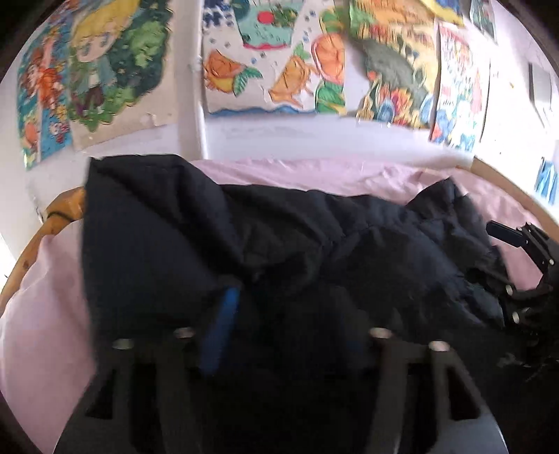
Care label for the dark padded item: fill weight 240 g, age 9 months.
Would the spot at (327, 125) be more than 700 mm from the camera in this shot? (Y/N) -> N
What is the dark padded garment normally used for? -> Keeping a person warm.
Give me the range from the camera to the spot at (186, 66). -> 251 mm
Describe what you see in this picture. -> A large, dark, shiny piece of padded fabric that looks like a jacket fills most of the view, lying over a pale pink surface. Behind it are white fabric or panels with colourful cartoon-like prints. Dark gripper parts are visible at the bottom and on the right side.
Depth reading at the large dark navy padded jacket near (265, 244)? -> 157 mm
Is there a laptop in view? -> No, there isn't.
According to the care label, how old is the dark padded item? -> The dark padded item is 9 months old.
